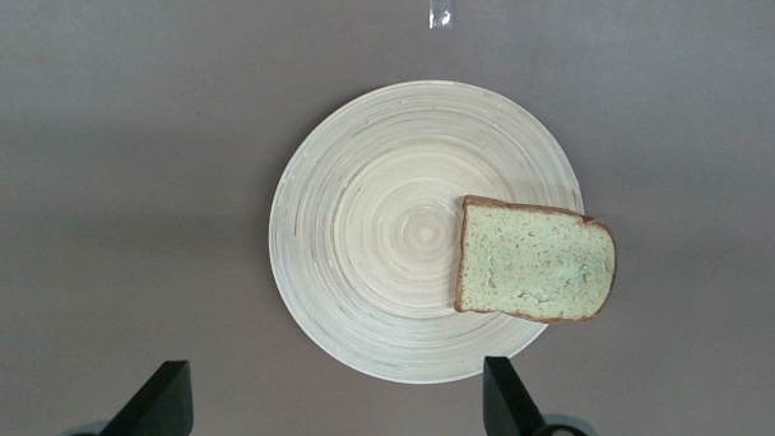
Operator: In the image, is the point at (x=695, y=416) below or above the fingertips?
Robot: In the image, the point at (x=695, y=416) is below the fingertips.
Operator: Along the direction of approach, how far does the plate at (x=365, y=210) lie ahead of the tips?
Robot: 32.1 cm or so.
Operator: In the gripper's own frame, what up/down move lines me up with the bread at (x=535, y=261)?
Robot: Move 3.9 cm down.
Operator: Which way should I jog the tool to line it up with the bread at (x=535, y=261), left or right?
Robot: It's right for the bread at (x=535, y=261).
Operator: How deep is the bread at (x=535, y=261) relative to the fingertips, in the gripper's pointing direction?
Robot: Roughly 29.6 cm ahead of the tips.
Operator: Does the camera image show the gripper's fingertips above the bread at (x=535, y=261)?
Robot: No.
